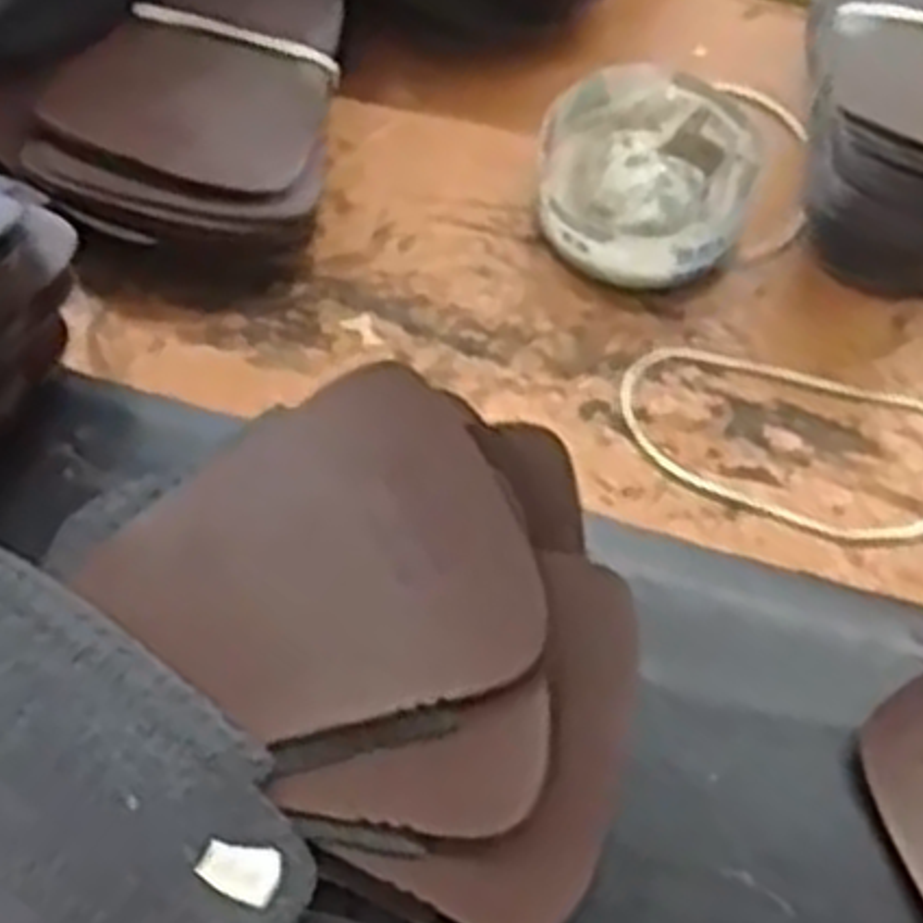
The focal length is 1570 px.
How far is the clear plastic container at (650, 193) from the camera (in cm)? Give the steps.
Endpoints: (537, 170), (763, 170)
Actual size: about 6.9 cm
Size in the image = 763 - 537 = 226 px
Distance = focal length * actual size / size in the image = 1570 * 6.9 / 226 = 47.9 cm
